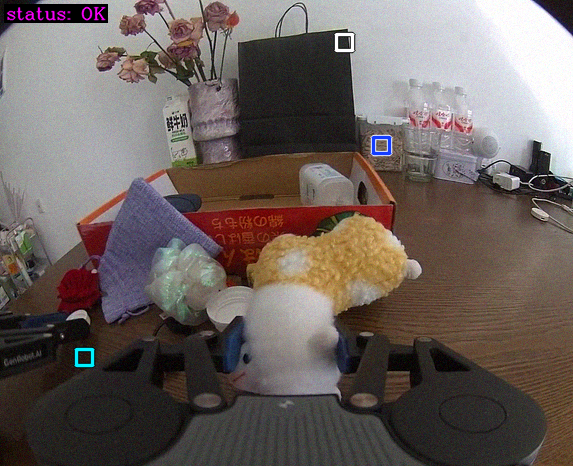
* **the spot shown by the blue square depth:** 0.516 m
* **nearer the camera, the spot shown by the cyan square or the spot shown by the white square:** the spot shown by the cyan square
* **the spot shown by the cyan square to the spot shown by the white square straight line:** 0.643 m
